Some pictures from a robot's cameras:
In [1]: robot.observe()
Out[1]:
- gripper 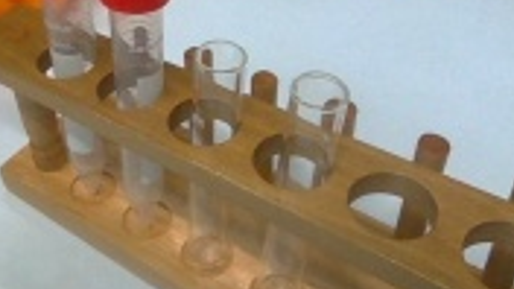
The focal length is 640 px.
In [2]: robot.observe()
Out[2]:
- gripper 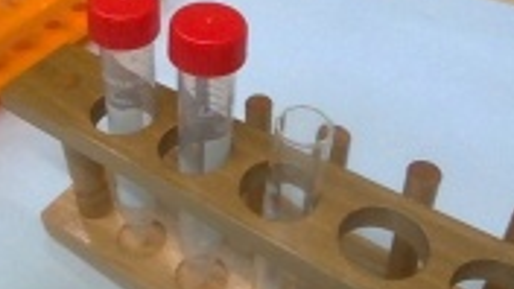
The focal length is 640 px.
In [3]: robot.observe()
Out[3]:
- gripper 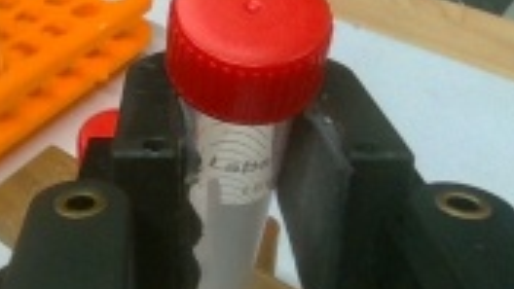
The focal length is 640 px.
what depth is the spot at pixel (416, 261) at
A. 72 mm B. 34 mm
A
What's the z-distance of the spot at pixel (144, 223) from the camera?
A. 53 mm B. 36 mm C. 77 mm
C
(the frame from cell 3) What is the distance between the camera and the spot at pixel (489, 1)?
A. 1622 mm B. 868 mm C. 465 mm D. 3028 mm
A
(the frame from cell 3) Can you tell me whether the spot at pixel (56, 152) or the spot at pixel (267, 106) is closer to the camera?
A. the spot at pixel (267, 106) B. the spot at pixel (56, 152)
A
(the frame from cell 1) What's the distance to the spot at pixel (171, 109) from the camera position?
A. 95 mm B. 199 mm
B
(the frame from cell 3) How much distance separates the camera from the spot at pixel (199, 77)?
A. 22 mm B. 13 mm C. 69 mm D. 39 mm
C
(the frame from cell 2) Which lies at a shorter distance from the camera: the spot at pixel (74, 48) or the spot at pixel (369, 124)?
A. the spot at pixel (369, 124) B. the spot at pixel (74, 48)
B
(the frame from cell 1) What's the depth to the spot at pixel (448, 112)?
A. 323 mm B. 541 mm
A
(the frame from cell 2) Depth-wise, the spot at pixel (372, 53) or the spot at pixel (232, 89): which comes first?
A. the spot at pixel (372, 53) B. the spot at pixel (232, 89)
B
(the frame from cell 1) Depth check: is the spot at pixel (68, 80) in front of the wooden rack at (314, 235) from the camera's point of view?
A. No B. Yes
A
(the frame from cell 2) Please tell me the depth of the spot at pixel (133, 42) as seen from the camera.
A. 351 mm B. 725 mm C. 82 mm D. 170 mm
D
